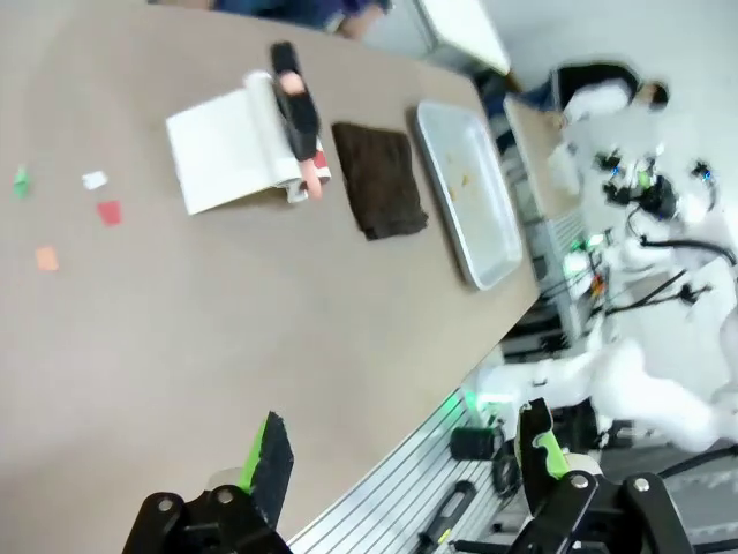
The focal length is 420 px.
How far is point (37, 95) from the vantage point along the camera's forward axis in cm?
25.7

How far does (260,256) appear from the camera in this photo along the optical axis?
1.391 ft

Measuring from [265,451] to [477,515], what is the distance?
95.8 centimetres

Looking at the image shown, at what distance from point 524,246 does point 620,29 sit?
10.222ft

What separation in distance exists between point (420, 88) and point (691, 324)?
3372 mm

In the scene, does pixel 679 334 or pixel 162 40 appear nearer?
pixel 162 40

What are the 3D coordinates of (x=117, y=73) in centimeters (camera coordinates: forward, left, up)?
(32.1, 24.6, 20.5)

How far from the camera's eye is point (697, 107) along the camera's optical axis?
244.5 centimetres

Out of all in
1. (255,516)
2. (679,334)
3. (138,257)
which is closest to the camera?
(255,516)

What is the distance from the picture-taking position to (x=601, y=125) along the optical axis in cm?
304.0

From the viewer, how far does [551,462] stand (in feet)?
0.319

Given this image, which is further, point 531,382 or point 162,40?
point 531,382

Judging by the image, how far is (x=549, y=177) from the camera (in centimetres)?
216.7

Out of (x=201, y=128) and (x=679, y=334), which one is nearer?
(x=201, y=128)

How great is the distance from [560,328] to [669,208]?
1444 mm

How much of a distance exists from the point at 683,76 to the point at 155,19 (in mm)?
3754

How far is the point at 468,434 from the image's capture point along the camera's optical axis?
86.0 cm

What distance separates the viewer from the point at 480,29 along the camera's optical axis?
1266 mm

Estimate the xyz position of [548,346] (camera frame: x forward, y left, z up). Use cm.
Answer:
(203.1, -93.0, -33.0)

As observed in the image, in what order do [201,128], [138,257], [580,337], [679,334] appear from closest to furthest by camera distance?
[138,257] → [201,128] → [580,337] → [679,334]

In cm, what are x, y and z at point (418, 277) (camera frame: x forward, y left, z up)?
(63.3, -7.4, 0.9)

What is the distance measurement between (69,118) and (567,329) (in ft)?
7.030

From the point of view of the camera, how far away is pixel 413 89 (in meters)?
0.752
